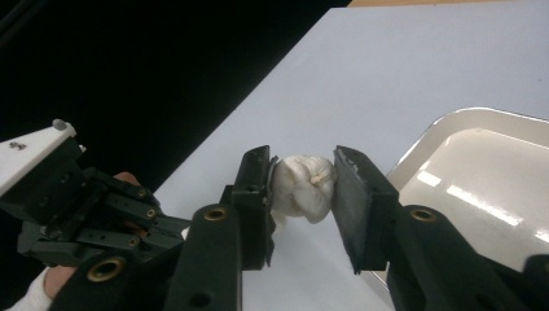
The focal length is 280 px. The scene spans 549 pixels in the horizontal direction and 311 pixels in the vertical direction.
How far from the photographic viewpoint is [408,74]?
30.0 cm

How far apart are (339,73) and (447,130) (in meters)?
0.178

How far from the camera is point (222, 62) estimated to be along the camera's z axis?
75.3 cm

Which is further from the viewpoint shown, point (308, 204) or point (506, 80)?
point (506, 80)

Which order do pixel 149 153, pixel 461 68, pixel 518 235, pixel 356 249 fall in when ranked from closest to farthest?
pixel 356 249
pixel 518 235
pixel 461 68
pixel 149 153

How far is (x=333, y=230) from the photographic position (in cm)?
24.4

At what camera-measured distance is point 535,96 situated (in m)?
0.212

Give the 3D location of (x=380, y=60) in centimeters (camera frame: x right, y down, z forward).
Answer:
(12.9, -11.5, 34.1)

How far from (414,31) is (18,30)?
0.838 m

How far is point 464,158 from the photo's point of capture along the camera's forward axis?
213mm

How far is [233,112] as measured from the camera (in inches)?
19.04

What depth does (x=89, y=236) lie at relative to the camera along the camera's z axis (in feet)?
0.724

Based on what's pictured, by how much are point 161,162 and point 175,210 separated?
47.4 cm

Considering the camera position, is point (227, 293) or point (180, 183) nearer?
point (227, 293)

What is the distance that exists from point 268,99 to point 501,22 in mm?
287

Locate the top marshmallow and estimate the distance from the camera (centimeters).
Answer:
[301, 185], 9.9 centimeters

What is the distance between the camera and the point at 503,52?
0.250m

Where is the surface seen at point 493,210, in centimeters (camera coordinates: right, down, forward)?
(14.4, 3.6, 18.3)
